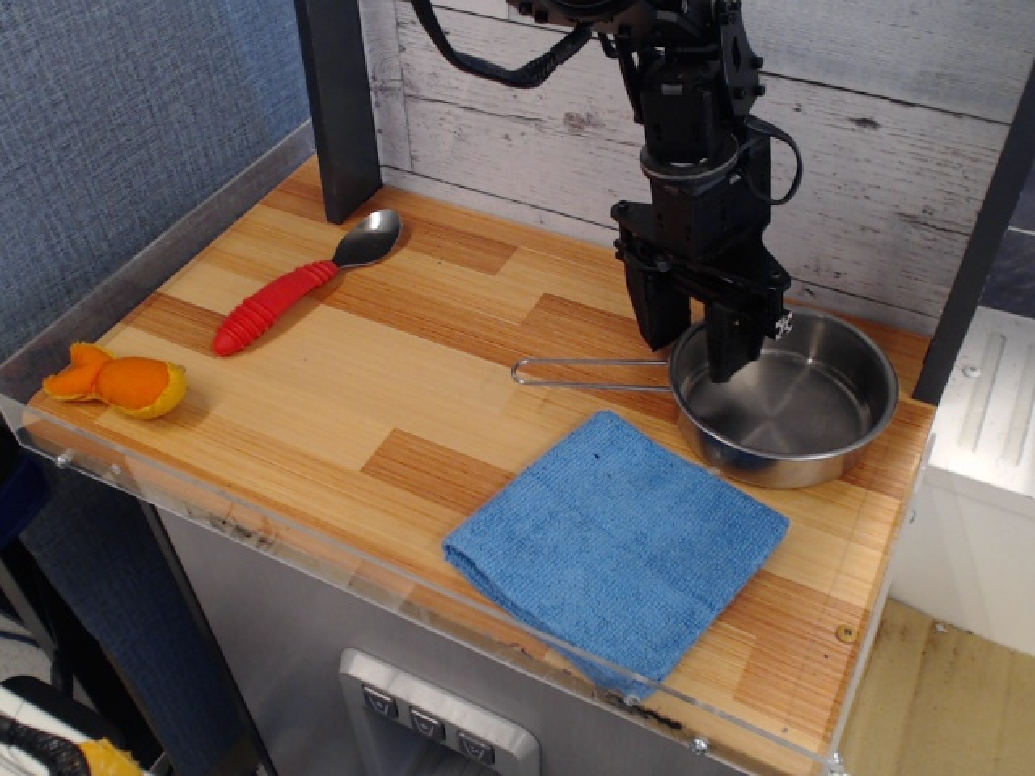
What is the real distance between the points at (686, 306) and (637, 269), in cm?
4.4
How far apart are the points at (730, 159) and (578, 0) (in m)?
0.122
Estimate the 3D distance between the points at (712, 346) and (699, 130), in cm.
10.2
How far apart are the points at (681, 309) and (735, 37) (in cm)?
15.3
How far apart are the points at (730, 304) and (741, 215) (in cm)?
4.0
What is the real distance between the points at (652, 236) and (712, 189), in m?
0.044
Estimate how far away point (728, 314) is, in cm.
42.2
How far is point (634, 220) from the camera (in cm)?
45.7
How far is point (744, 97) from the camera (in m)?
0.392
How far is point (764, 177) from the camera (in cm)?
42.5
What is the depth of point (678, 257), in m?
0.430
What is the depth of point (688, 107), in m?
0.383
